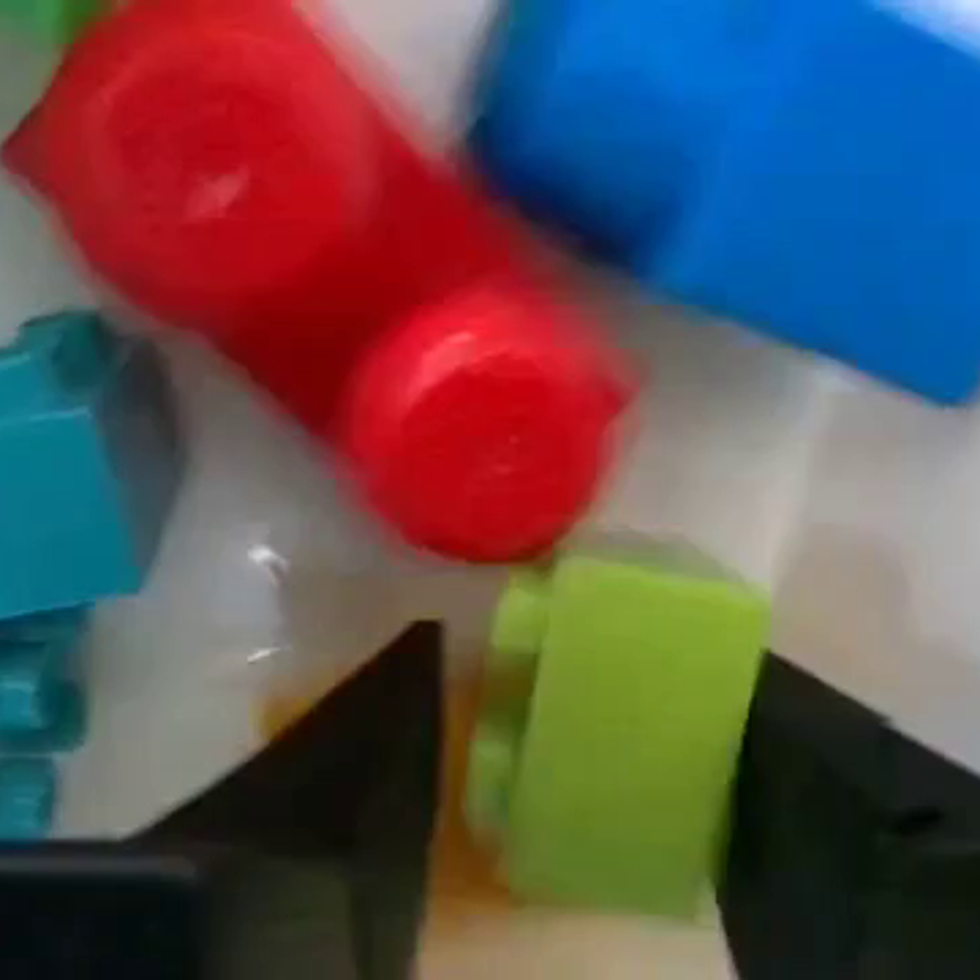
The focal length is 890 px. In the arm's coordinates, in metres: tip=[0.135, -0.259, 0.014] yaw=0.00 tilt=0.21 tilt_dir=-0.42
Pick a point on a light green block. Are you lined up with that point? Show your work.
Light green block: at (616, 722)
Where the gripper would land: (554, 651)
Error right in the image ≈ -0.002 m
Error up in the image ≈ 0.010 m, ignoring height (the point only appears below the landing spot because of the viewpoint)
Image right, in the arm's axes = (cos(yaw), sin(yaw)) = (cos(0.00), sin(0.00)) = (1.000, 0.000)
Image up, in the arm's axes = (-sin(yaw), cos(yaw)) = (0.000, 1.000)
Move = error right * image right + error up * image up = -0.002 * (1.000, 0.000) + 0.010 * (0.000, 1.000) = (-0.002, 0.010) m
Target = tip + move = (0.135, -0.259) + (-0.002, 0.010) = (0.133, -0.249) m
Length of the move = sqrt((-0.002)^2 + 0.010^2) = 0.010 m
Lined up (within 0.02 m)? 0.010 < 0.02, so yes
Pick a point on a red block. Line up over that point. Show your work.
Red block: at (330, 273)
Where the gripper would land: (554, 651)
Error right in the image ≈ -0.024 m
Error up in the image ≈ 0.049 m
Image right, in the arm's axes = (cos(yaw), sin(yaw)) = (cos(0.00), sin(0.00)) = (1.000, 0.000)
Image up, in the arm's axes = (-sin(yaw), cos(yaw)) = (0.000, 1.000)
Move = error right * image right + error up * image up = -0.024 * (1.000, 0.000) + 0.049 * (0.000, 1.000) = (-0.024, 0.049) m
Target = tip + move = (0.135, -0.259) + (-0.024, 0.049) = (0.111, -0.210) m
Length of the move = sqrt((-0.024)^2 + 0.049^2) = 0.055 m
Lined up before moving (within 0.02 m)? 0.055 >= 0.02, so no
